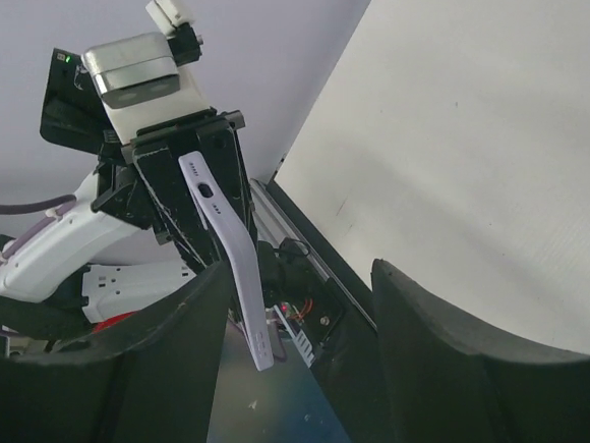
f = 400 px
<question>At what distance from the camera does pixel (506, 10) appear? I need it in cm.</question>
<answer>around 48.7cm</answer>
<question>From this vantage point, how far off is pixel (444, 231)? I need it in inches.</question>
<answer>around 19.3in</answer>
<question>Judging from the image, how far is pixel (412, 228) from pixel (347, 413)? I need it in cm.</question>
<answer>around 26.7cm</answer>
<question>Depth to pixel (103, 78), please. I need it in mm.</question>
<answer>around 212mm</answer>
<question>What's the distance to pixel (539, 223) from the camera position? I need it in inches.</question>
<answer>around 16.0in</answer>
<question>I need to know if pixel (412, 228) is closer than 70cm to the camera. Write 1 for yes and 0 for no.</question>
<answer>1</answer>
